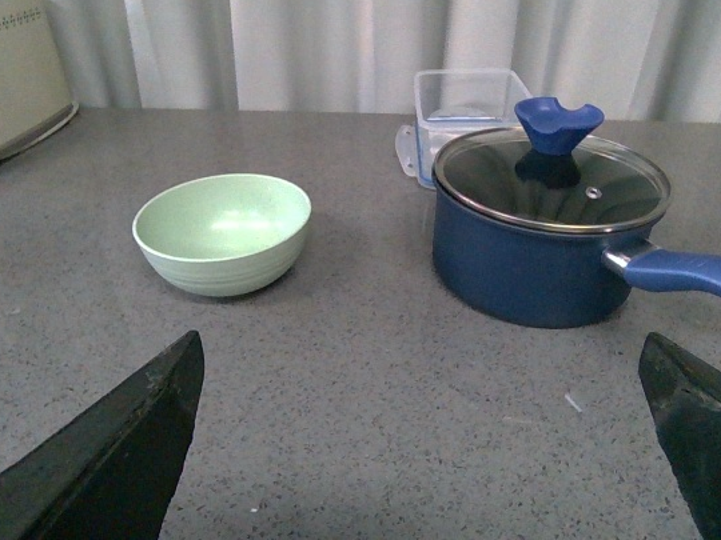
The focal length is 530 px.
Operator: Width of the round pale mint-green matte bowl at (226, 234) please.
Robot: 125 millimetres
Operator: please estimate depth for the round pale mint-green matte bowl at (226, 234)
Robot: 465 millimetres
